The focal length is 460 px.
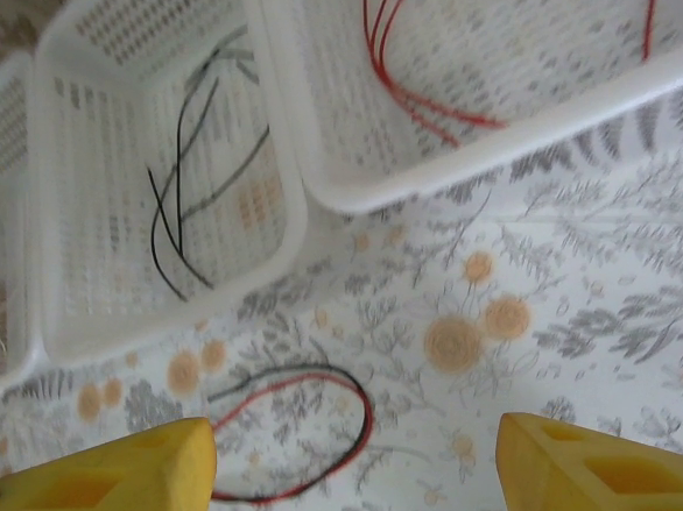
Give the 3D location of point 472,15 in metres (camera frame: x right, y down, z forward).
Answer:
(0.098, -0.179, 0.337)

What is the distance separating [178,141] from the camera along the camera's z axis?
1.546ft

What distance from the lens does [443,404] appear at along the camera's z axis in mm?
304

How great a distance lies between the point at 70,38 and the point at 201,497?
52.0cm

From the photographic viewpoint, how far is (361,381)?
0.34 meters

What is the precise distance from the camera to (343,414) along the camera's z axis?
13.37 inches

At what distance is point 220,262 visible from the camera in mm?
422

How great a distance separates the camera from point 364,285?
1.148 ft

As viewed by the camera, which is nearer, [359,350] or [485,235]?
[485,235]

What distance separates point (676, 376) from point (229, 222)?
355 mm

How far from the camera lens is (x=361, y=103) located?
329 mm

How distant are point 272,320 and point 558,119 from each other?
27.1 cm

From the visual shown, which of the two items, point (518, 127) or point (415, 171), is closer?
point (518, 127)

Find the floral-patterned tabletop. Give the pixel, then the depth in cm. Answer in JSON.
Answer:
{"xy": [557, 300], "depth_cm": 28.0}

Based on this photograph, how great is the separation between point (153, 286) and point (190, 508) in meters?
0.40

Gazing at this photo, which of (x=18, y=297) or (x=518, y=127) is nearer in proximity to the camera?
(x=518, y=127)

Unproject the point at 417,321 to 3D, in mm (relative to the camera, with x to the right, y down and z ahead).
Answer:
(55, 47, 323)

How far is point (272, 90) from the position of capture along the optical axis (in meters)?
0.29
